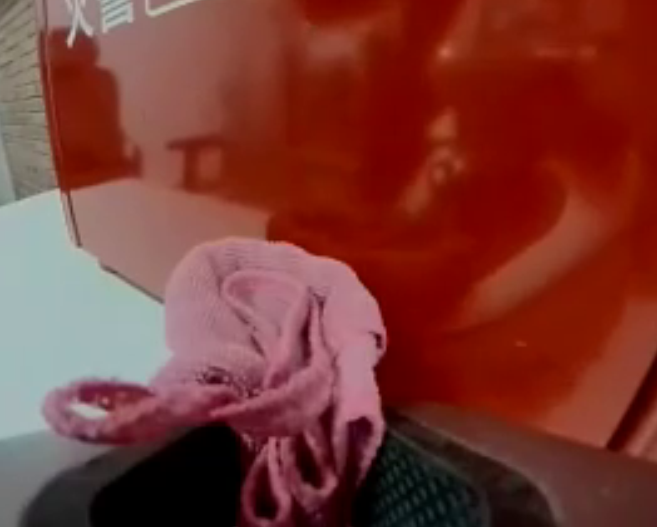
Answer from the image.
Please report the distance between the lens and point (432, 452).
roughly 2.9 inches
Please report the distance between the lens and point (455, 390).
roughly 4.2 inches
Please report the distance between the lens and point (144, 31).
roughly 4.6 inches
Please report the distance between the lens and point (224, 61).
roughly 4.0 inches
Please report the distance between the lens and point (299, 249).
roughly 4.3 inches
Please report the distance between the lens and point (319, 139).
roughly 3.8 inches
the depth at point (21, 357)?
roughly 6.6 inches
